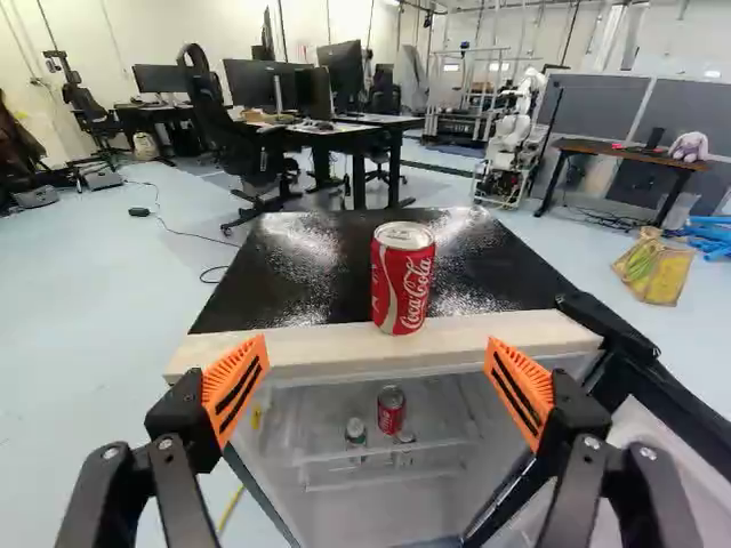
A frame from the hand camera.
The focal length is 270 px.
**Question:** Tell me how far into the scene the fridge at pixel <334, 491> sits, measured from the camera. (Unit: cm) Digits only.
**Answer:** 66

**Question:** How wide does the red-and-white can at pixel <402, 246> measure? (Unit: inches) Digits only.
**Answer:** 2

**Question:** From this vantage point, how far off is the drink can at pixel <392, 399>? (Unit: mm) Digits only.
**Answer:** 554

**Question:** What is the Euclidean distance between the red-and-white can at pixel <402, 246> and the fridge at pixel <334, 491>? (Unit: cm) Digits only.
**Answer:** 69

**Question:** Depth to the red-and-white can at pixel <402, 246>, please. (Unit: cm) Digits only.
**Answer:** 23

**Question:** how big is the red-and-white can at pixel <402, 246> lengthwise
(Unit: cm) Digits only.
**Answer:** 11

